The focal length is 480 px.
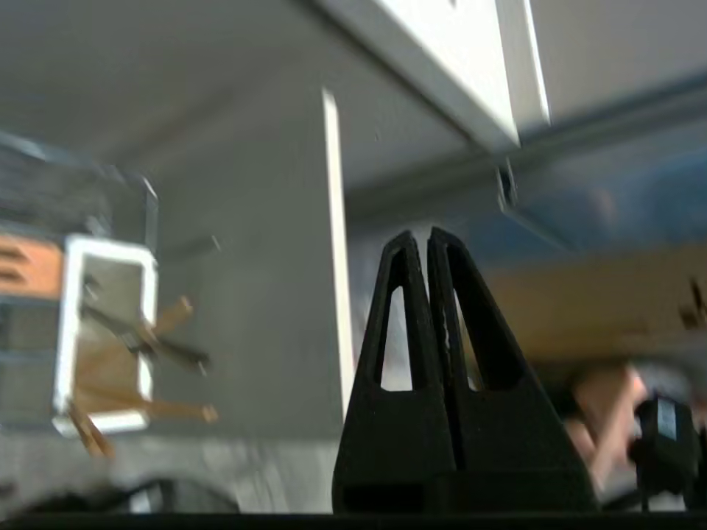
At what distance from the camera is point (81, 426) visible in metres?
0.41

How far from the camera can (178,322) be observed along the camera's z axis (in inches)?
19.42

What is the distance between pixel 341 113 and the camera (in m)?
0.57

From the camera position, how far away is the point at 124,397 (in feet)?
1.50

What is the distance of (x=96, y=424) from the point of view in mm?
424

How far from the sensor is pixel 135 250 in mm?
504

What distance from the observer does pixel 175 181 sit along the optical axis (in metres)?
0.55

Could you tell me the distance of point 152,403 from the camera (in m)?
0.47
